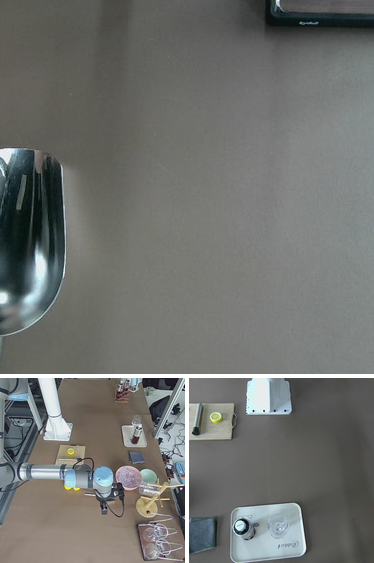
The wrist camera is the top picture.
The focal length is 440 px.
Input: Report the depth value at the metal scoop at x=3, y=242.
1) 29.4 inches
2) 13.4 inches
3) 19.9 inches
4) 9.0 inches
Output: 2
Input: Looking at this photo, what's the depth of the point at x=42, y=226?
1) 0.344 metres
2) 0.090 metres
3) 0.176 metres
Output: 1
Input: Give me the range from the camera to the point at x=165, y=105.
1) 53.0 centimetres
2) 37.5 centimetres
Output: 2
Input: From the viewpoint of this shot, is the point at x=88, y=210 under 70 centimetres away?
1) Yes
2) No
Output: 1
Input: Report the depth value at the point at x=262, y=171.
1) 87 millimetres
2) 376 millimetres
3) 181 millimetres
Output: 2
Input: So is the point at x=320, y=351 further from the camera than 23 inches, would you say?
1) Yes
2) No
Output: 2
